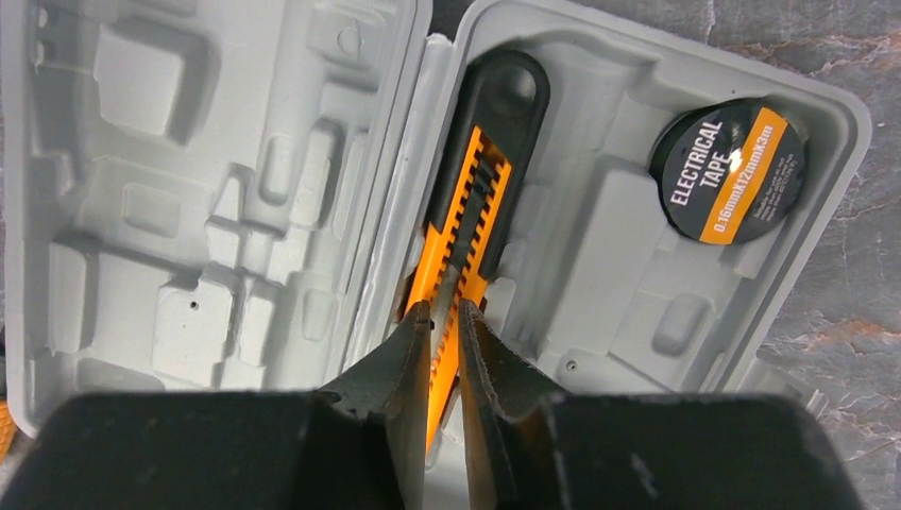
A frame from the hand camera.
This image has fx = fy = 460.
If the aim is to nudge the knife at pixel (473,203) so it ends up nearer the tape roll at pixel (732,171), should the gripper contact the knife at pixel (473,203) on its right or left side from the camera's perspective?
(A) left
(B) right
A
If the picture were rotated 90 degrees to the right, would the tape roll at pixel (732,171) sit below or above the knife at pixel (473,203)?
(A) below
(B) above
A
